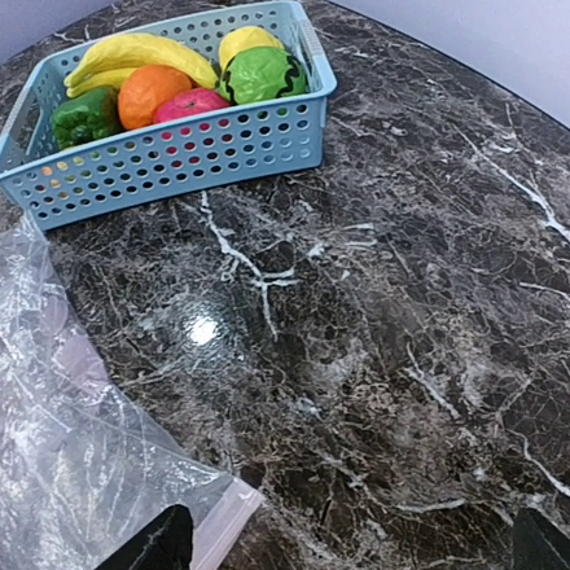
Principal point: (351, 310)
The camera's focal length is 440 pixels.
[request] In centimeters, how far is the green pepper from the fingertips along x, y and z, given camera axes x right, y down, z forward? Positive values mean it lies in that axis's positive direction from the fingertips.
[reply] (-23.6, -22.3, 23.0)
